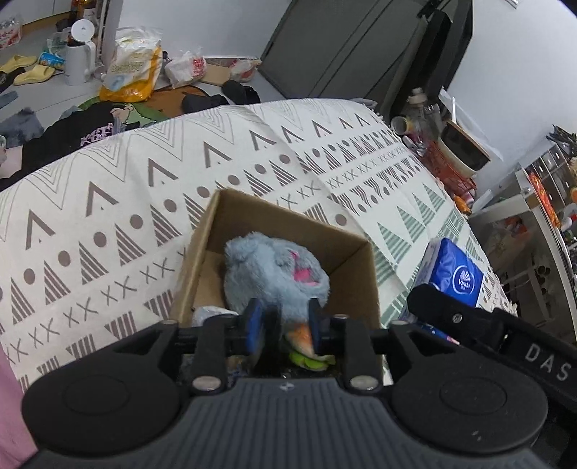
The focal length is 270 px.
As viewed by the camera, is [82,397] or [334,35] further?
[334,35]

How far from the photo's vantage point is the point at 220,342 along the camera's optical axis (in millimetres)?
81

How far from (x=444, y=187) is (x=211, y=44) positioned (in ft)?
4.011

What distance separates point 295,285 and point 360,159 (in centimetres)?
34.5

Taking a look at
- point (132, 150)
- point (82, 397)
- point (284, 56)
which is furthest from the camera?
point (284, 56)

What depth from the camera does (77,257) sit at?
203mm

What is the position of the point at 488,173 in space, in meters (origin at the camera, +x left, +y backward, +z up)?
(-0.813, -0.825, 0.269)

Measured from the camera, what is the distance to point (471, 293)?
13.4 centimetres

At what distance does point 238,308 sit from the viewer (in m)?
0.220

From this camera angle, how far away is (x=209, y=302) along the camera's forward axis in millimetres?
240

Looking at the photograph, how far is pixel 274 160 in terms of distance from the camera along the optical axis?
14.67 inches

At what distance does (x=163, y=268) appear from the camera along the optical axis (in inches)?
9.59

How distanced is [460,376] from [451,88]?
1148 mm

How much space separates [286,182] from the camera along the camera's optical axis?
36.1 cm

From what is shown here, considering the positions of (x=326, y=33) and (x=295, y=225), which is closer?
(x=295, y=225)

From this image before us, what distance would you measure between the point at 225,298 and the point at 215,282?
0.061 feet

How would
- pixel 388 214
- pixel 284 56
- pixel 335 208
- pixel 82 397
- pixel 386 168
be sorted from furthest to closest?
pixel 284 56 > pixel 386 168 > pixel 388 214 > pixel 335 208 > pixel 82 397

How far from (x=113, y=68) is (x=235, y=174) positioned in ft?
2.869

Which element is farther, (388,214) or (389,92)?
(389,92)

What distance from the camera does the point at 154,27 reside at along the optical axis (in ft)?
2.346

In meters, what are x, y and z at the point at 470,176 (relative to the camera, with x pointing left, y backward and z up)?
(-0.498, -0.586, 0.174)

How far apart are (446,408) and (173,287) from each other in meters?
0.242

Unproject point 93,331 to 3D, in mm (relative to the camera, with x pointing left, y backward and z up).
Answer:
(169, -181, -80)
